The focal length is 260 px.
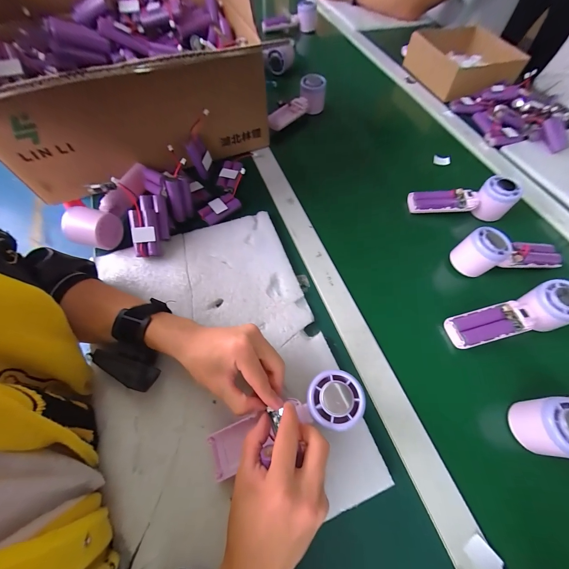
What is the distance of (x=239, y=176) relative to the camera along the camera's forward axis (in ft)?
1.486

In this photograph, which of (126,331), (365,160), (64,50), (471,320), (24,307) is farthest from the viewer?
(365,160)

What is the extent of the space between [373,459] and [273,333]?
178mm

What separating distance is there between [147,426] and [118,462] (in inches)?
1.54

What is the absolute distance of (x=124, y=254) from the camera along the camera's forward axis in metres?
0.400

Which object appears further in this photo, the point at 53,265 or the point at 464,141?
the point at 464,141

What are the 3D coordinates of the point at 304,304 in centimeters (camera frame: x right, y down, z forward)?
(2.8, 2.9, 36.3)

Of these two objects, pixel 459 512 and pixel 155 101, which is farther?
pixel 155 101

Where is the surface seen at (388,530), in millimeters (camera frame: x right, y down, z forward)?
(103, 246, 251)

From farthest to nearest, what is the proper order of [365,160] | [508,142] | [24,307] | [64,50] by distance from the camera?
1. [365,160]
2. [508,142]
3. [64,50]
4. [24,307]

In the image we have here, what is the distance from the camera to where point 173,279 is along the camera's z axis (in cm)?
37.8

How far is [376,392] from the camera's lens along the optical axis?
313 millimetres

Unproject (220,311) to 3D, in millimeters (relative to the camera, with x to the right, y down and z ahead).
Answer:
(-86, 37, 357)

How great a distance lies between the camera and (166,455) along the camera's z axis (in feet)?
0.905

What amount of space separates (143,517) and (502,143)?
32.98 inches

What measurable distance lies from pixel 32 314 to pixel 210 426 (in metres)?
0.202

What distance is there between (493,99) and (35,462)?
0.946m

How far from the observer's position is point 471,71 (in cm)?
58.4

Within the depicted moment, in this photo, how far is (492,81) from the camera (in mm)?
611

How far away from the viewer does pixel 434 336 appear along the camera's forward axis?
0.495 metres

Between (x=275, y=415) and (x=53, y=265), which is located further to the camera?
(x=53, y=265)

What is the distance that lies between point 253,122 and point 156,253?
0.281 metres

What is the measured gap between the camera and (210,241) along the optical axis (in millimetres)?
412
